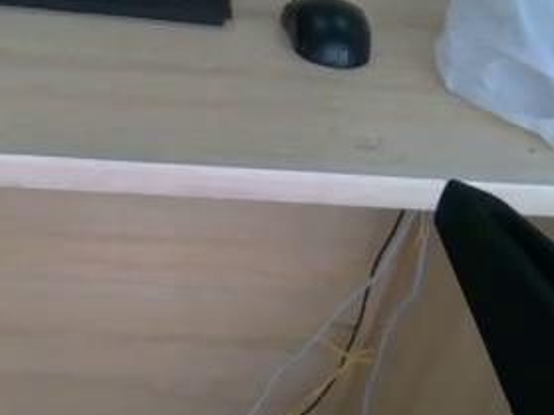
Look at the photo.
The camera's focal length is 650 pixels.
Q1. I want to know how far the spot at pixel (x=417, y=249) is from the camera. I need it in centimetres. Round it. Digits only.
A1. 93

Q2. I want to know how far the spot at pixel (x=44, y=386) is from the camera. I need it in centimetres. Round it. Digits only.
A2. 106

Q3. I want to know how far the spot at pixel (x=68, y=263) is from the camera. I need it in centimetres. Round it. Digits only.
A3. 91

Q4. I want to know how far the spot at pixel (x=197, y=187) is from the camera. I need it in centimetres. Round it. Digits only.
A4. 31

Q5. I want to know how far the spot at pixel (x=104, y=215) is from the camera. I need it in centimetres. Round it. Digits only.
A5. 87

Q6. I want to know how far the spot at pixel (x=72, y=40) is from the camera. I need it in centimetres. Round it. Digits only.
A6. 41

